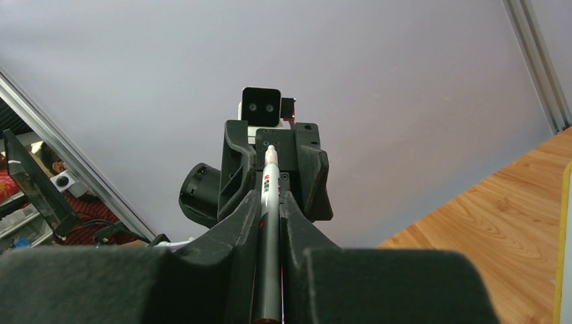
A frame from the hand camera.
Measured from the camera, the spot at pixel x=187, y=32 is 62 centimetres away.
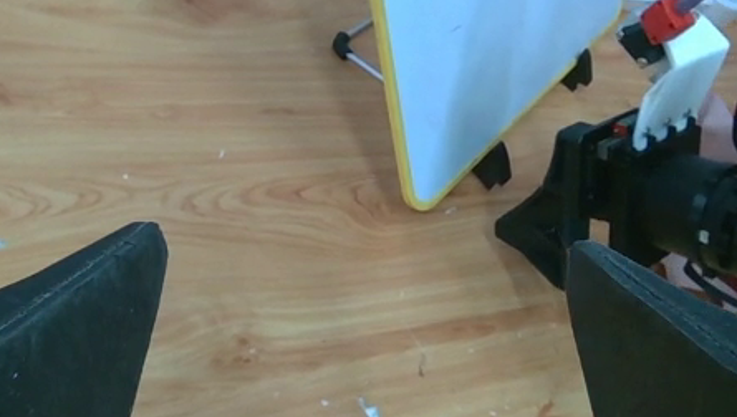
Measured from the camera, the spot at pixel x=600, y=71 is 65 centimetres away.
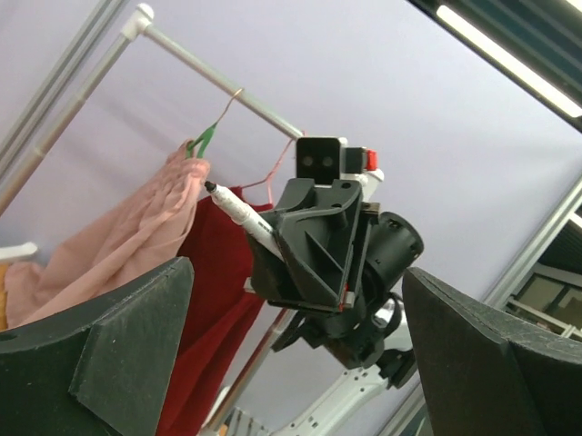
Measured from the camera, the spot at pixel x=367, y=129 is 81 centimetres away.
